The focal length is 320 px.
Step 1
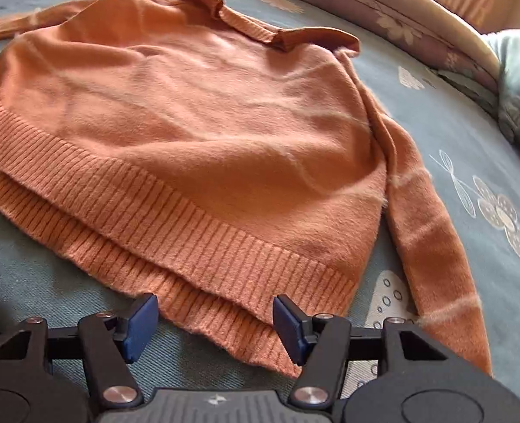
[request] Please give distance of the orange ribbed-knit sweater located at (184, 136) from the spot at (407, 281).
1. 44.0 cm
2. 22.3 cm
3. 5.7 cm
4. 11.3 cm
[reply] 2
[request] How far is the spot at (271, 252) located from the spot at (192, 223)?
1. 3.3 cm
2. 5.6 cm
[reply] 2
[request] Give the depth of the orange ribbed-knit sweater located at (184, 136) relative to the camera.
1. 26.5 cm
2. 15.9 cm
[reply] 1
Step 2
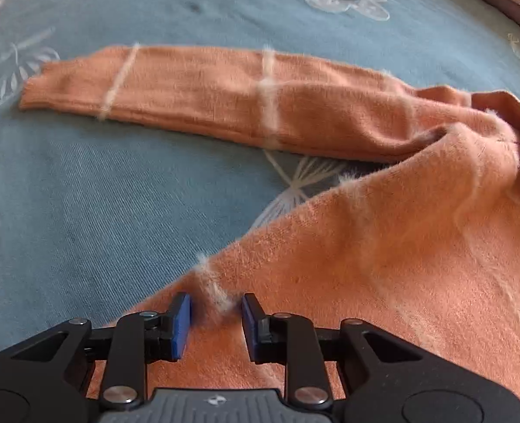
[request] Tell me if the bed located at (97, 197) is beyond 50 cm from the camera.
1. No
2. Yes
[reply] 1
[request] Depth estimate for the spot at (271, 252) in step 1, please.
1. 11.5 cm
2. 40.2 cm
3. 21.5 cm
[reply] 3
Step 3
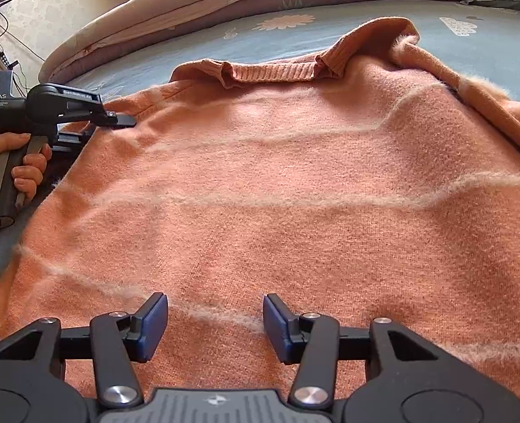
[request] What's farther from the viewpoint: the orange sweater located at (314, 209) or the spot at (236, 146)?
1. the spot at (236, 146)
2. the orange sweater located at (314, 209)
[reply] 1
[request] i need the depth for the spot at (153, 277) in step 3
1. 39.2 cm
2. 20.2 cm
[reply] 2
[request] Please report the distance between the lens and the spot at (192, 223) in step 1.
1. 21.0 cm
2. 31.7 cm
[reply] 1
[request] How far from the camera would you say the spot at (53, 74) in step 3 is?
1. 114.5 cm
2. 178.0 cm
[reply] 1
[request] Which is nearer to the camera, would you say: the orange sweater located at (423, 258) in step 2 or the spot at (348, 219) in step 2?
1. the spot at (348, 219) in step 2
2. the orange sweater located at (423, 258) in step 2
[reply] 1
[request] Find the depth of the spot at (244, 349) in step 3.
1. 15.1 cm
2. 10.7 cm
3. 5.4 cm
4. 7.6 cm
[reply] 1
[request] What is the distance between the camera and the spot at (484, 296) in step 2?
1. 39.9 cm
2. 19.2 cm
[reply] 2
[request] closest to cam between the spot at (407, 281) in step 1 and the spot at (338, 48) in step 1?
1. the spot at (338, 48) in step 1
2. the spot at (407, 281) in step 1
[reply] 2
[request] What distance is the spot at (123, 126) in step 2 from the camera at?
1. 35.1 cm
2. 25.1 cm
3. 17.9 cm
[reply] 2
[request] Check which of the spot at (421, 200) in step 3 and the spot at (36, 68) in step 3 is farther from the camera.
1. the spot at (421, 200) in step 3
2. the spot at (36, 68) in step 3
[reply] 2
